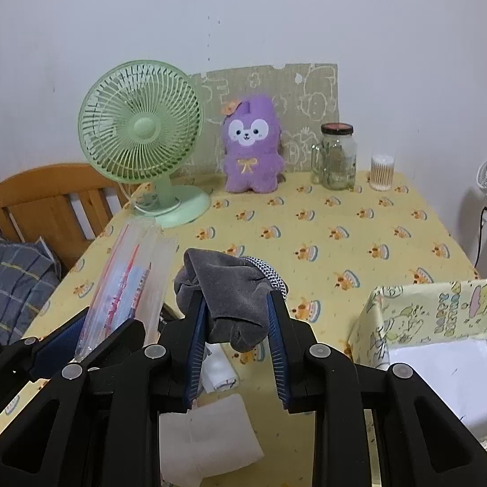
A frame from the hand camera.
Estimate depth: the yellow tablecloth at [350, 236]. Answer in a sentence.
The z-distance from the camera to the yellow tablecloth at [350, 236] is 43.3 centimeters.
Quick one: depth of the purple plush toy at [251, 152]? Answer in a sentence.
In camera coordinates, the purple plush toy at [251, 152] has a depth of 57.6 centimeters.
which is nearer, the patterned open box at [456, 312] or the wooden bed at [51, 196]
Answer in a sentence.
Comparing the patterned open box at [456, 312] with the wooden bed at [51, 196], the nearer to the camera is the patterned open box.
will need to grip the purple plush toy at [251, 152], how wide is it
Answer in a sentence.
The width across the purple plush toy at [251, 152] works out to 12.6 centimeters.
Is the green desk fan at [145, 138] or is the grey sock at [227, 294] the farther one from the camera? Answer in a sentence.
Of the green desk fan at [145, 138] and the grey sock at [227, 294], the one sitting further away is the green desk fan.
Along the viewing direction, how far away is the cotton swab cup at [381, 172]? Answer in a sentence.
In camera coordinates, the cotton swab cup at [381, 172] has a depth of 54.0 centimeters.
